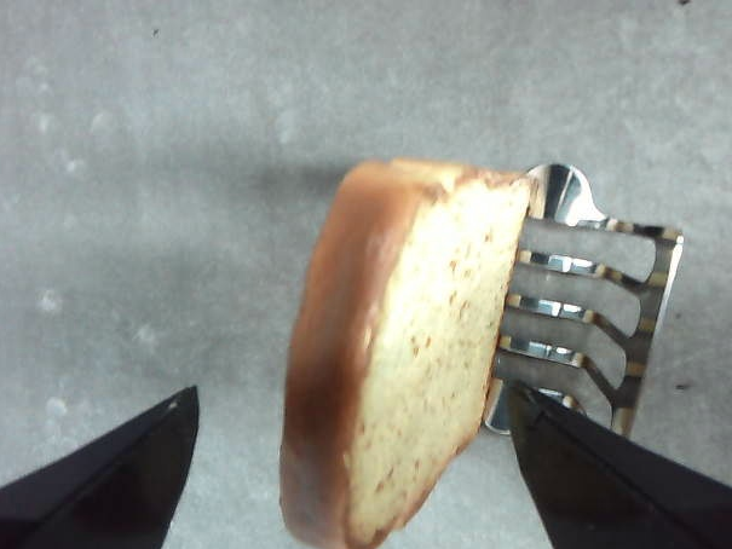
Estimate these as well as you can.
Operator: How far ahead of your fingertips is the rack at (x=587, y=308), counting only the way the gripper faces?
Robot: 0.098 meters.
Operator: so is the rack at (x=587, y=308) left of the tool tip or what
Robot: No.
